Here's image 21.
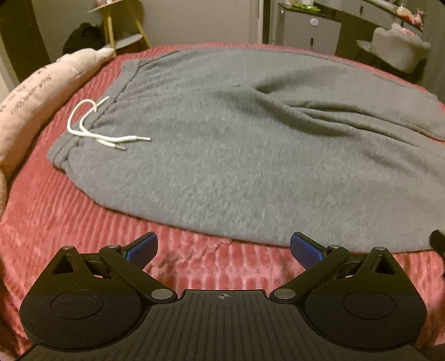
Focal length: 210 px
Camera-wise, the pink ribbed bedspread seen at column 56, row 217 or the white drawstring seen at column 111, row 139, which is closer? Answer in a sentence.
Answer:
The pink ribbed bedspread is in front.
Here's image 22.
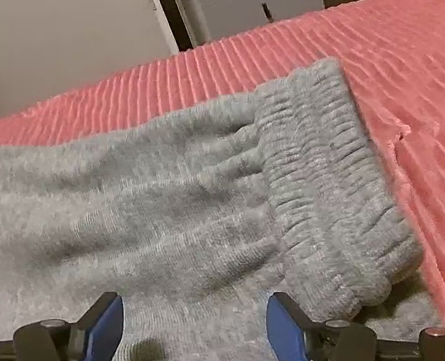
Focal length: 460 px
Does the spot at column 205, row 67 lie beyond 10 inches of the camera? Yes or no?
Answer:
yes
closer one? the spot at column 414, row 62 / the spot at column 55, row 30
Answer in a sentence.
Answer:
I'd say the spot at column 414, row 62.
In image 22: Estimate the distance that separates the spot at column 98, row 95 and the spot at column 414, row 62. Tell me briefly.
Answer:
Around 15.8 inches.
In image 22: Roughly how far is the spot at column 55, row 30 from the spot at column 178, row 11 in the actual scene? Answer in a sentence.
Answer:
I'd say 25.1 inches.
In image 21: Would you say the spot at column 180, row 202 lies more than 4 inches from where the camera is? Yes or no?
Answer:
yes
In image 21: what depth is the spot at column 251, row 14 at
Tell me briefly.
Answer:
53.1 inches.
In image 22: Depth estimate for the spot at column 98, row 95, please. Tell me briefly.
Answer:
Close to 23.6 inches.
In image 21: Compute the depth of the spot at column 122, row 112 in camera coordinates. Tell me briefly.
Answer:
Somewhere near 12.6 inches.
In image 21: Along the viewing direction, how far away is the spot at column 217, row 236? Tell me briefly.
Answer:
Around 8.5 inches.
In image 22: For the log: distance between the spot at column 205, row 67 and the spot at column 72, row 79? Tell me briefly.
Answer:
64.2 inches or so.
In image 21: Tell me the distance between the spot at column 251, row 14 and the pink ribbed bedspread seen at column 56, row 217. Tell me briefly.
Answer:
roughly 76.5 inches
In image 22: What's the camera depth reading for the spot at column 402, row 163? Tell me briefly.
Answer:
Estimated at 11.5 inches.
